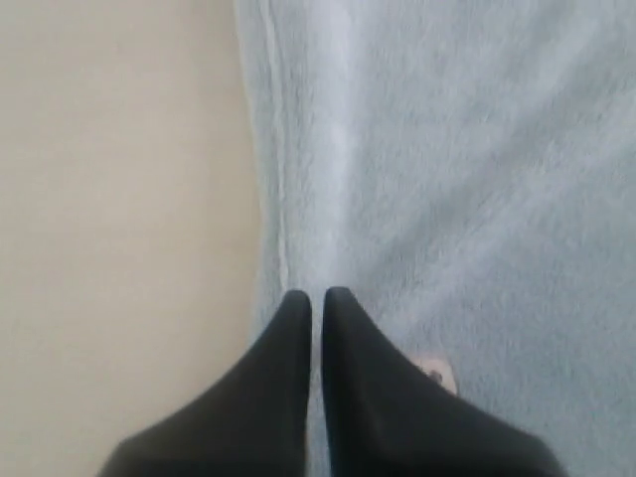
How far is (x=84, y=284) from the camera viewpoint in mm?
222

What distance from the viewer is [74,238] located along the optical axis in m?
0.23

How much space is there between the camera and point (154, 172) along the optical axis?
228 millimetres

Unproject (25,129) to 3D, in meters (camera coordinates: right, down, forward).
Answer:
(-0.142, -0.042, 0.241)

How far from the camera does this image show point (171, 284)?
8.53 inches

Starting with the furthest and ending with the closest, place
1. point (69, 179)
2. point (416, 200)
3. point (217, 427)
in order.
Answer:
point (69, 179), point (416, 200), point (217, 427)

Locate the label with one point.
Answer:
(437, 373)

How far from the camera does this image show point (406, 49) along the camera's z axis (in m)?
0.22

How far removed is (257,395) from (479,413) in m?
0.03

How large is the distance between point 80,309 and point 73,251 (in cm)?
2.7

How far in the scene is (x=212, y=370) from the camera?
20.7 cm

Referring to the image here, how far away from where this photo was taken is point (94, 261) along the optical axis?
0.22 metres

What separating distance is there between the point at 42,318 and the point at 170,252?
0.06m

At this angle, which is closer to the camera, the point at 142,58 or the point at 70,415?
the point at 70,415

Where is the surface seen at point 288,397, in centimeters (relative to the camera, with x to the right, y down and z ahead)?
(-0.4, 2.6, 7.0)

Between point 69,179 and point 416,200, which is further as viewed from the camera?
point 69,179

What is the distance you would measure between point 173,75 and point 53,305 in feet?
0.39

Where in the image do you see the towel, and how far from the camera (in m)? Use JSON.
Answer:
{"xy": [477, 179], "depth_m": 0.209}

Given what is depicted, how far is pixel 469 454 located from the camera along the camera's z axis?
5.2cm
